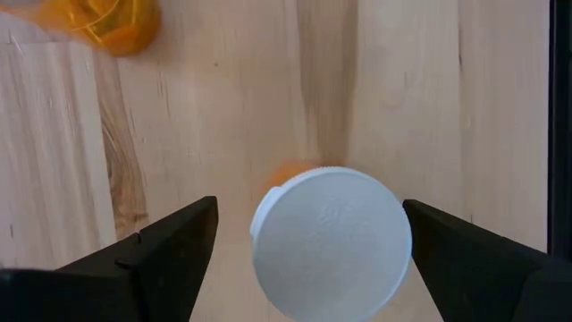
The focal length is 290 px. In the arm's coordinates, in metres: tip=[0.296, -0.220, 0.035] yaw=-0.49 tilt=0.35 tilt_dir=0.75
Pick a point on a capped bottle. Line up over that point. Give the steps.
Capped bottle: pixel (331, 241)
Spot straight below the gripper: (314, 214)
Error right in the image ≈ -0.001 m
Error up in the image ≈ -0.002 m
Image right, in the arm's axes = (cos(yaw), sin(yaw)) = (cos(-0.49), sin(-0.49)) = (0.882, -0.471)
Image up, in the arm's axes = (-sin(yaw), cos(yaw)) = (0.471, 0.882)
Move = error right × image right + error up × image up = -0.001 × (0.882, -0.471) + (-0.002) × (0.471, 0.882) = (-0.002, -0.001) m
Goal = tip + move = (0.296, -0.220) + (-0.002, -0.001) = (0.294, -0.221) m
Length of the move = √((-0.002)² + (-0.001)²) = 0.002 m
Lined up to begin with (within 0.02 m)? 0.002 < 0.02, so yes
